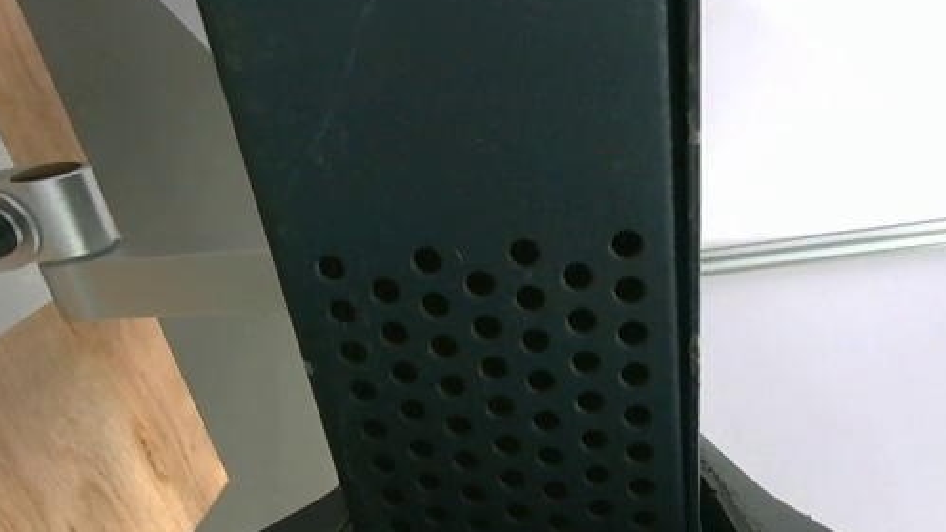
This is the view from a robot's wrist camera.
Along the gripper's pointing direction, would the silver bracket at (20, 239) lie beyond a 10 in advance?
No

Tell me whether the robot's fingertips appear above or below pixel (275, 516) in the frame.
Above

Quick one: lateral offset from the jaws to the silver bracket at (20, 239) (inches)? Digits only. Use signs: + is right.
-8.6

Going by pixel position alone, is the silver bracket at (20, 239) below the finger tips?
No

